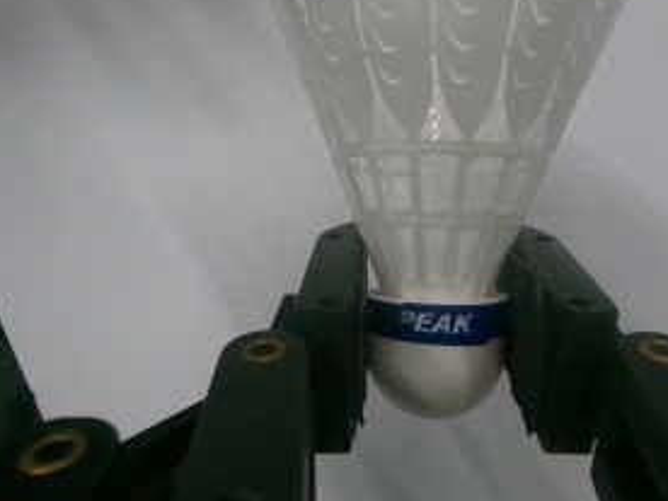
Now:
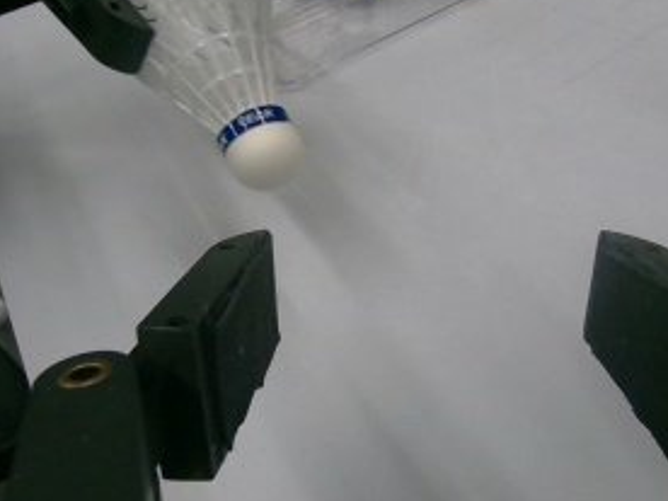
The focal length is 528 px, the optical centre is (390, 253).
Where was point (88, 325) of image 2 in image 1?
[43, 215]
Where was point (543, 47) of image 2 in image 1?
out of view
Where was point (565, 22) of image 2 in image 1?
out of view
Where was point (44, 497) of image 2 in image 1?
on the gripper
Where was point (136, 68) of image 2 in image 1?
moved
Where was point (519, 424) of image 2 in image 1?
hidden
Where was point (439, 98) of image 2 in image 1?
out of view
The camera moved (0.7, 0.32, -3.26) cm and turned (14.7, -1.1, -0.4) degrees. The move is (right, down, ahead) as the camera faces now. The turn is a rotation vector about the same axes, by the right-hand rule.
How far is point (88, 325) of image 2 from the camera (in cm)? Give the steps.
In image 1: (43, 215)
Lens distortion: small
Without the rotation = (43, 215) rotated by (-14.7, 1.1, 0.4) degrees = (52, 349)
Shift in x = 52 - 88 = -36 px
Pixels from centre = 52 - 390 = -338 px
Depth = (focal length * move right - pixels from centre * move ahead) / shift = (528 * 0.7 - (-338) * (-3.26)) / (-36) = (369.6 - 1101.88) / (-36) = -732.28 / (-36) = 20.3 cm
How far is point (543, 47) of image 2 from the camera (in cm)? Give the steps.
In image 1: out of view, so can't triangulate
Estimated depth ~ 30.2 cm
